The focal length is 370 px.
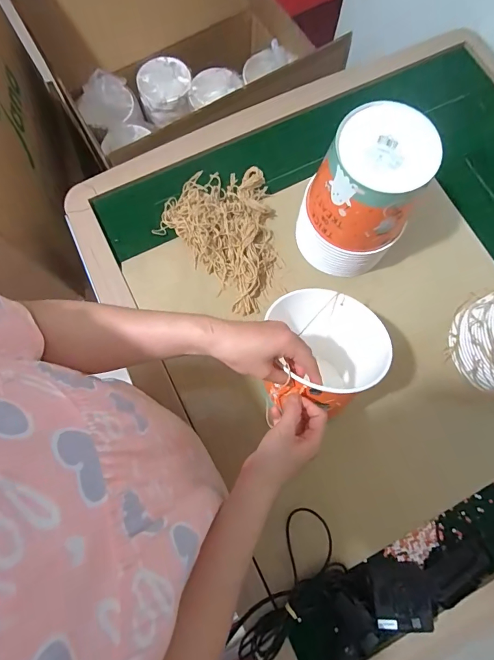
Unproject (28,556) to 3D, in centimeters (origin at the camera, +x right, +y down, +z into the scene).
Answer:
(-12.4, 12.9, 21.2)

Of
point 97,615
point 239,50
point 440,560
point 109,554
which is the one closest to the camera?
point 97,615

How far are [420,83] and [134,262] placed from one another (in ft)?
2.227

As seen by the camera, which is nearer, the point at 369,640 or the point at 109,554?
the point at 109,554

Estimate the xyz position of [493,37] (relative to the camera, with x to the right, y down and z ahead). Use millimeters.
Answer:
(603, -716, 912)

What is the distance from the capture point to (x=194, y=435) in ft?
1.654

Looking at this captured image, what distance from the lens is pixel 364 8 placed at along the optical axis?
105.7 centimetres

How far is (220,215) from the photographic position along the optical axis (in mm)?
646

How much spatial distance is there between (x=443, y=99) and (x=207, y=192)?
0.521 m

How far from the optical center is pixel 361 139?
1.540ft

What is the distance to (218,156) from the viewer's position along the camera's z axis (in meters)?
0.714

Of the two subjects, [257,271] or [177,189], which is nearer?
[257,271]

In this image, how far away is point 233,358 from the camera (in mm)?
396

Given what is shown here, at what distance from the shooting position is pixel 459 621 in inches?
20.55

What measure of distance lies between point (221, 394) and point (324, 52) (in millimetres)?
847

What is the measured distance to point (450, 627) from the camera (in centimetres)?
52.1

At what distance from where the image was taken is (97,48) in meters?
1.237

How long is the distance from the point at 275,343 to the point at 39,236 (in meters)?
0.678

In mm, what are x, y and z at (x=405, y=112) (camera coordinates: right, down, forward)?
(196, -270, 462)

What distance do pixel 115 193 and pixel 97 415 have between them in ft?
1.715

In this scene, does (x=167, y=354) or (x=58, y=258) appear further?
(x=58, y=258)

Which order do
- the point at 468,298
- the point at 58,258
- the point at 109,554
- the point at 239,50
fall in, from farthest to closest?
the point at 239,50 > the point at 58,258 > the point at 468,298 > the point at 109,554

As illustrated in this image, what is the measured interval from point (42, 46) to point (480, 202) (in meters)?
1.328
